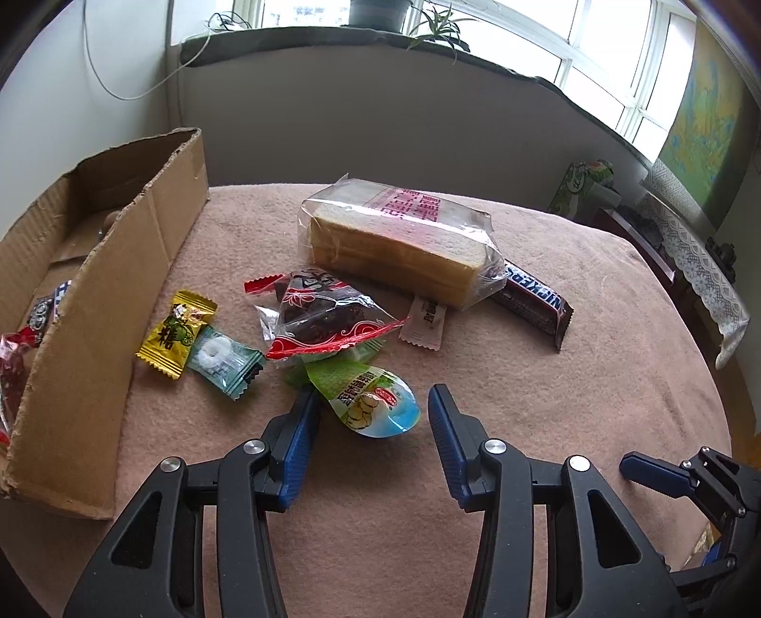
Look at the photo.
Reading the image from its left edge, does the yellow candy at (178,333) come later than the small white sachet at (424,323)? No.
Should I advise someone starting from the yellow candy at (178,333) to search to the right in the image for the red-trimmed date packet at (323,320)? Yes.
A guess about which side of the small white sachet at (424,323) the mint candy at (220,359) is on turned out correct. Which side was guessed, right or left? Left.
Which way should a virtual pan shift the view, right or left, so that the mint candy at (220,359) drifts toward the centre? Left.
